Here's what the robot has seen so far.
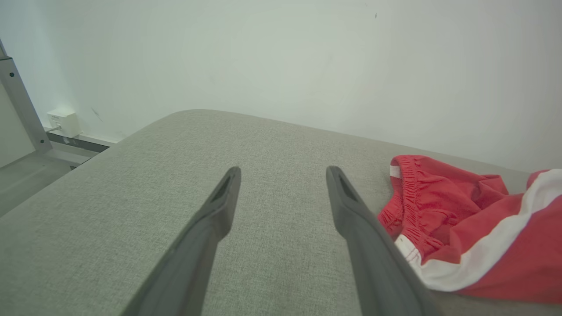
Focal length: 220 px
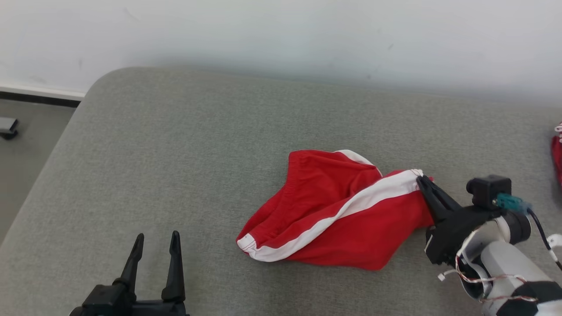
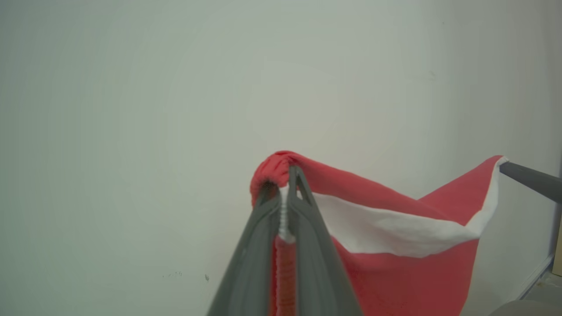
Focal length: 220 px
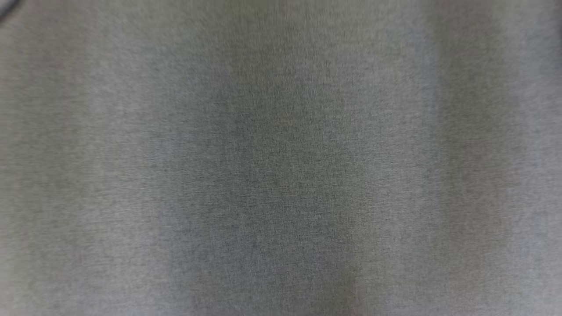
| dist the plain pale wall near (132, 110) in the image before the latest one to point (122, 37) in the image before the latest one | 15 cm |
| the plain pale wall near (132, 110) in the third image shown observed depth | 24 cm |
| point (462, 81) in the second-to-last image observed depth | 57 cm |
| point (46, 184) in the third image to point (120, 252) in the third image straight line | 10 cm |
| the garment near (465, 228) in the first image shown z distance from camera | 21 cm |
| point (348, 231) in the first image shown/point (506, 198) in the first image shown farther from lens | point (506, 198) in the first image shown |
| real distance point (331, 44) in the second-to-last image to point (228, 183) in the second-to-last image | 38 cm |
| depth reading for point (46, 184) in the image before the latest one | 20 cm |
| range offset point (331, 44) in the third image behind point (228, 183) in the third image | 17 cm |
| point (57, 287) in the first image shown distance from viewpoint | 16 cm |
